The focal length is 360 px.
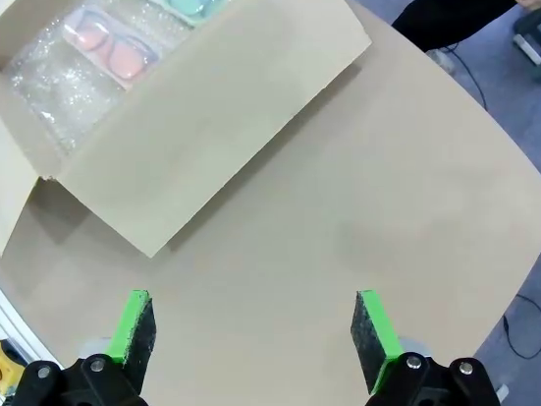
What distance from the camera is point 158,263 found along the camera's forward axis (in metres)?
0.38

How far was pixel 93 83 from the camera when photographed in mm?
390

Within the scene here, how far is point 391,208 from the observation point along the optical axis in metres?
0.38

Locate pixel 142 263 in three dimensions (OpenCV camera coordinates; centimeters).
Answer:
(-14.3, 6.8, 37.6)

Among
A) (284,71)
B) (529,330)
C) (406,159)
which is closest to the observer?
(284,71)

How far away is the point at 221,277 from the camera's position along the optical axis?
14.74 inches

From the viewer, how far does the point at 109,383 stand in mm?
80

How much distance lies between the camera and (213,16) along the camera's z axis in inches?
11.91

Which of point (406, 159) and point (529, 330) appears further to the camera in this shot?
point (529, 330)

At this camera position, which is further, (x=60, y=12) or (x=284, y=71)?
(x=60, y=12)

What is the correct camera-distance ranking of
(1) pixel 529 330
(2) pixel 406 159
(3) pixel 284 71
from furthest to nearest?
(1) pixel 529 330
(2) pixel 406 159
(3) pixel 284 71

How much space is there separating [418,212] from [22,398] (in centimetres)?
39.3

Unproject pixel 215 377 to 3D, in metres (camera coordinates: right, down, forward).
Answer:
(-0.061, 0.197, 0.364)

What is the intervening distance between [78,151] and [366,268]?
31.7cm

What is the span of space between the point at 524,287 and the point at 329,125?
135.6cm

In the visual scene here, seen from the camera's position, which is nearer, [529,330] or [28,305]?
[28,305]

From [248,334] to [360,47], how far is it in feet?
1.11

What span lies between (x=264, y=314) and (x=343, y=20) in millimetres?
329

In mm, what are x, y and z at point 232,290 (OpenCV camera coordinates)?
(-41, 94, 373)

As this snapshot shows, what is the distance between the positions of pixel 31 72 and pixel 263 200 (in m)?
0.37

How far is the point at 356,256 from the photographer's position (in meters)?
0.38

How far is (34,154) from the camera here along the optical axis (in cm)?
29.8

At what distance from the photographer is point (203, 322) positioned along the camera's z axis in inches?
14.56
